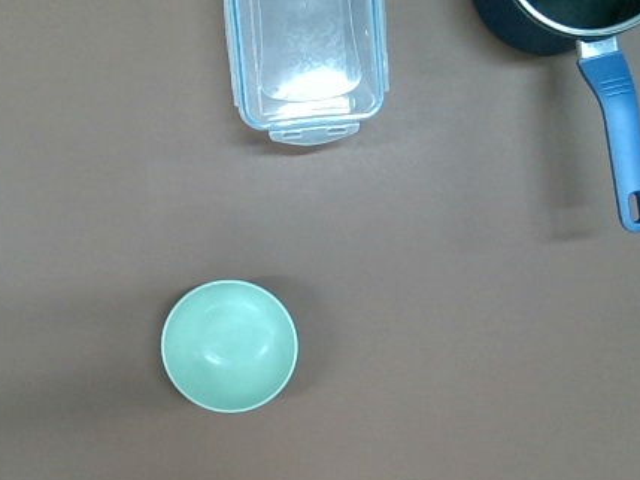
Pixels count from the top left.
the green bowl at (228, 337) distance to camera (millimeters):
614
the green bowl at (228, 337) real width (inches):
5.4
